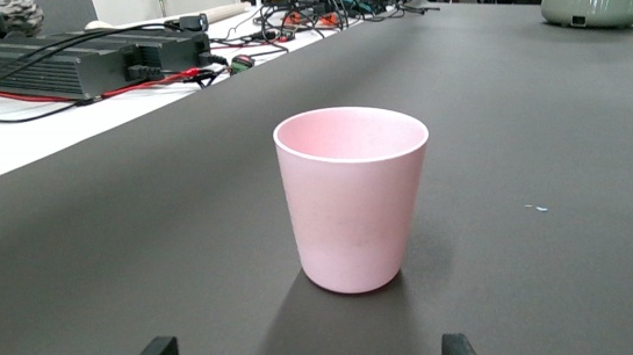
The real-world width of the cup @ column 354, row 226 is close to 6.4 cm.
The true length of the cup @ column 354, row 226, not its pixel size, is 10.0 cm.
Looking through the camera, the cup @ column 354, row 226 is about 21.0 cm away.
